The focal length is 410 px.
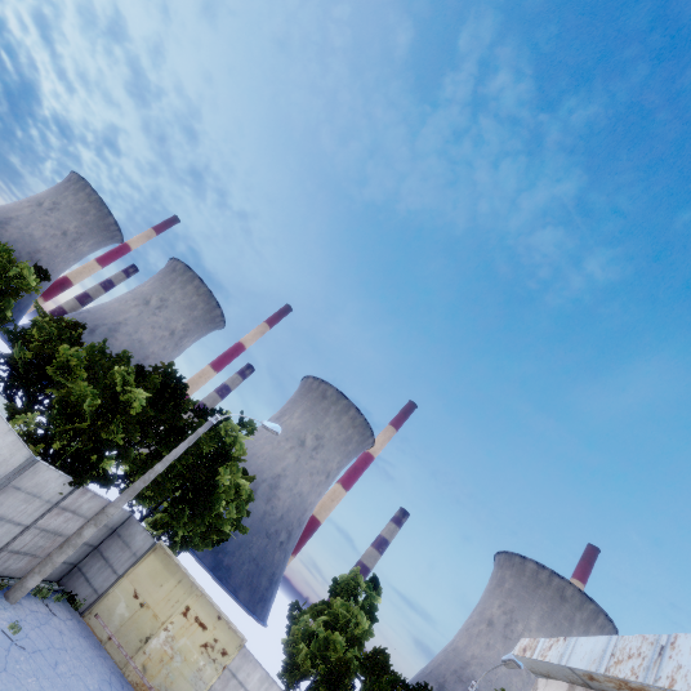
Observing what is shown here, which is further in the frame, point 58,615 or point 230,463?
point 230,463

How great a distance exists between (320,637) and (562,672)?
2254cm

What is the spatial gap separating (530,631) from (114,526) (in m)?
86.3

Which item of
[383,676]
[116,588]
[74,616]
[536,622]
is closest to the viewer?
[74,616]

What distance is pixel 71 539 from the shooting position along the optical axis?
14144 millimetres

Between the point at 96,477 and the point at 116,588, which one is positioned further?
the point at 116,588

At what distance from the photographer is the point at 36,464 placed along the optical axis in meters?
11.8

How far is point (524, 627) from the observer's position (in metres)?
77.4

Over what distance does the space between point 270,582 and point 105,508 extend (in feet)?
245

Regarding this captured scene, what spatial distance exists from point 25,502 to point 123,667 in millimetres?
8731

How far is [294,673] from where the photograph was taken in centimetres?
2243

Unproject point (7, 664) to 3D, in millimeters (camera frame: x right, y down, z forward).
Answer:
(-9184, 8676, 10703)

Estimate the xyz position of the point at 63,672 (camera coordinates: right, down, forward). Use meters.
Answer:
(-8.95, 10.40, 12.59)

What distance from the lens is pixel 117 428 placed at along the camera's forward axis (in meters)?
15.3

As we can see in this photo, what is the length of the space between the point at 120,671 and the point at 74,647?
2.73 metres

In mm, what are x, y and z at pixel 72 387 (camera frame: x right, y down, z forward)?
(-11033, 1745, 16219)

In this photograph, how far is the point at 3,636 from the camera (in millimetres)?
11476

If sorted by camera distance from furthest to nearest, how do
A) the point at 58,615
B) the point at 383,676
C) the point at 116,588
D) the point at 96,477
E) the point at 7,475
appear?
1. the point at 383,676
2. the point at 116,588
3. the point at 58,615
4. the point at 96,477
5. the point at 7,475

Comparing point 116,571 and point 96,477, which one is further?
point 116,571

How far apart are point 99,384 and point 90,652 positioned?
10.3 meters

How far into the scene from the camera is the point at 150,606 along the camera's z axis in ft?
56.0

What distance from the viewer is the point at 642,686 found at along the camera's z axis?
4.53 metres

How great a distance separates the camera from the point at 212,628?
16.9 meters
